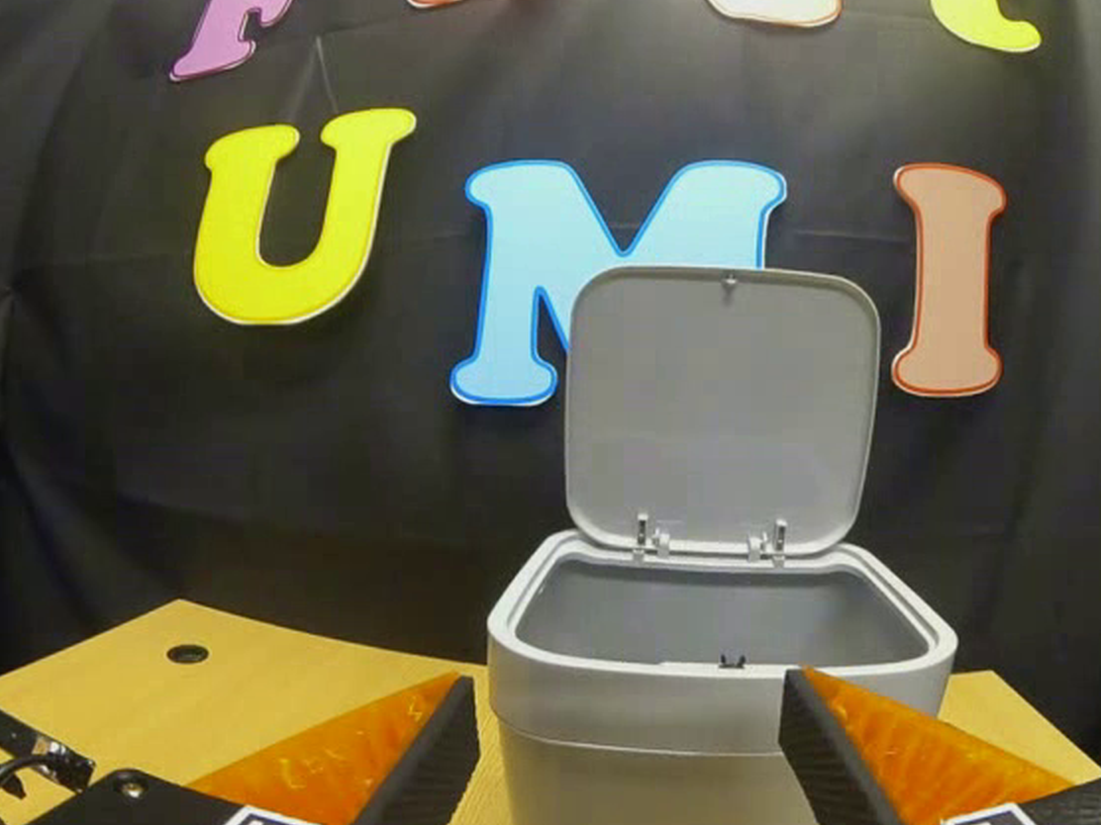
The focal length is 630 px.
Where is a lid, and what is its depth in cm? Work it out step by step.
Location: (725, 359)
Endpoints: (567, 405), (871, 416)
Size in the image = √((871 − 567)² + (416 − 405)²) = 304 px
Real size ≈ 19.0 cm
Distance from the camera = focal length × real size / size in the image = 630 × 19.0 / 304 = 39.4 cm
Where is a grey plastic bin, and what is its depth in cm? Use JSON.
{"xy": [707, 576], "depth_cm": 39.8}
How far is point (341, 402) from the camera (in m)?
0.648
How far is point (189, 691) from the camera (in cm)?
44.9
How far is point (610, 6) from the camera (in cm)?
62.1
